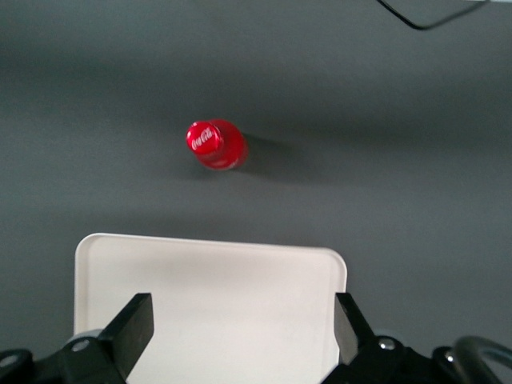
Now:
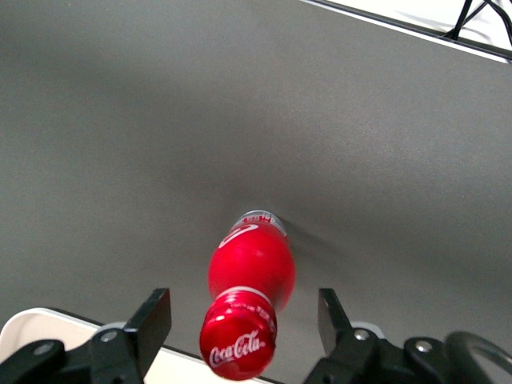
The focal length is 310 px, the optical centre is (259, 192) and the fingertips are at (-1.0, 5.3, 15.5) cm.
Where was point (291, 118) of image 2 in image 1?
[231, 64]
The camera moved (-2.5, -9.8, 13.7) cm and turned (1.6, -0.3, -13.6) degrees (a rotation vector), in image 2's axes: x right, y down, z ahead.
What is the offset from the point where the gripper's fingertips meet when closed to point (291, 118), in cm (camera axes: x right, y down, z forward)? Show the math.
In image 1: (231, 64)
Lens distortion: small
With the camera's turn undone = (231, 64) rotated by (-1.6, 0.3, 13.6) degrees = (262, 71)
Parallax in y = 71 − 118 = -47 px
Pixels from centre = 71 − 192 = -121 px
Depth = (focal length × move down − pixels from centre × move ahead) ÷ parallax = (310 × (-9.8) − (-121) × 13.7) ÷ (-47) = (-3038 − (-1657.7)) ÷ (-47) = -1380.3 ÷ (-47) = 29.4 cm
Right of the camera = (x − centre x) × depth ÷ focal length = (291 − 259) × 29.4 ÷ 310 = 3.0 cm
Down from the camera = (y − centre y) × depth ÷ focal length = (118 − 192) × 29.4 ÷ 310 = -7.0 cm
Offset = (right, down, depth) − fingertips = (3.0, -7.0, 29.4) − (-1.0, 5.3, 15.5) = (4.0, -12.3, 13.9) cm
Between the fingers? no
